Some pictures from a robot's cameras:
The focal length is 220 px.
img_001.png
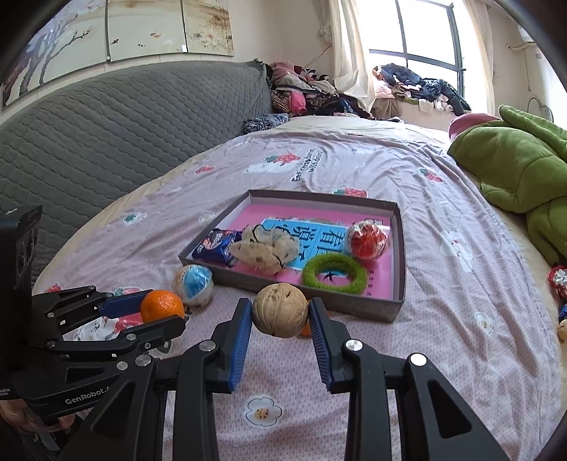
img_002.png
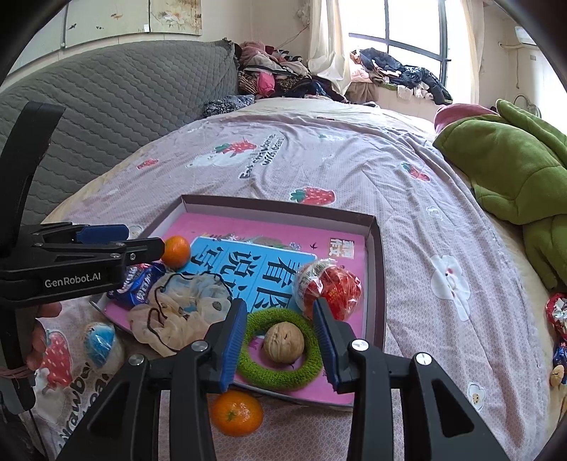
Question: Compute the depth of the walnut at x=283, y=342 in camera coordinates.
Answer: 15.5 cm.

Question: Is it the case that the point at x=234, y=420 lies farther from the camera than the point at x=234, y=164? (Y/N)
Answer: N.

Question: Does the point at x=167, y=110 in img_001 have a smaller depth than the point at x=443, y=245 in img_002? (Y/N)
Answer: N.

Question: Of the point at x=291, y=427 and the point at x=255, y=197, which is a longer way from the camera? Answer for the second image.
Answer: The point at x=255, y=197.

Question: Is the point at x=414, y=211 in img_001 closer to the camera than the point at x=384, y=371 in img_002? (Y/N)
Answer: N.

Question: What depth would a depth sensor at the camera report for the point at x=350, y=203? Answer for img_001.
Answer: 38.4 cm.

